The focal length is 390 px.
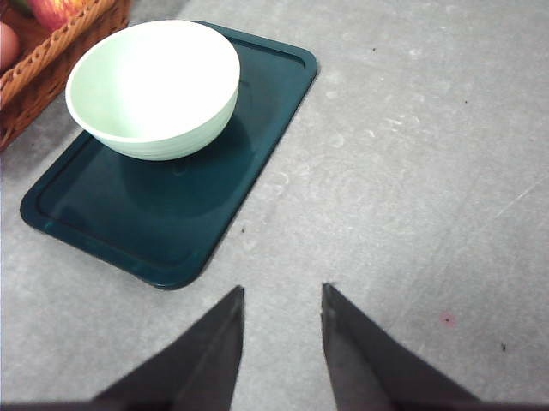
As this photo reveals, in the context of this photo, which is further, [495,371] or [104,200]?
[104,200]

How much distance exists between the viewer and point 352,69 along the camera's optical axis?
1.266ft

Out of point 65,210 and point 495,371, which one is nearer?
point 495,371

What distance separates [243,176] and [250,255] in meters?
0.069

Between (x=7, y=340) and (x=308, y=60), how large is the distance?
0.338 m

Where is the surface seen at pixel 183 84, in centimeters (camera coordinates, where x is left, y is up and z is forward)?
(8.9, 10.8, 35.0)

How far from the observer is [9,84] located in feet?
0.977

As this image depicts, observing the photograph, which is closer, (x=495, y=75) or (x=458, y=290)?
(x=458, y=290)

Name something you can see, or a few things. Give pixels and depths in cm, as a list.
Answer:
- tray (179, 223): 30.1 cm

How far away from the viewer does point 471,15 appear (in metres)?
0.421

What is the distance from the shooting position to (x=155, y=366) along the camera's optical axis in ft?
0.254

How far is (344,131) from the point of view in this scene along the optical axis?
0.347m

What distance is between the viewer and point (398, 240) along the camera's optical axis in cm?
29.3

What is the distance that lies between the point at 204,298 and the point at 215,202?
7.6cm

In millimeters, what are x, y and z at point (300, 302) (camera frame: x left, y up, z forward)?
(-13, -69, 272)

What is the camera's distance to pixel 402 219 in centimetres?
30.1

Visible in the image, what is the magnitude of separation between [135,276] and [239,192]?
0.100 m

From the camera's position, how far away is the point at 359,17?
42.5 centimetres
